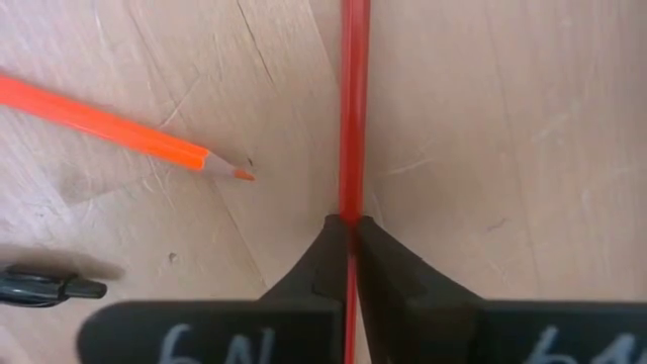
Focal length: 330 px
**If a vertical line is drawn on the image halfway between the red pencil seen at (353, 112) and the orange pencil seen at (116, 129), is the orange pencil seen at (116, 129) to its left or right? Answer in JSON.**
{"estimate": "left"}

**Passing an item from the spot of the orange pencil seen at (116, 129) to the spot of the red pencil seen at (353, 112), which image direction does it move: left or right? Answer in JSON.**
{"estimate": "right"}

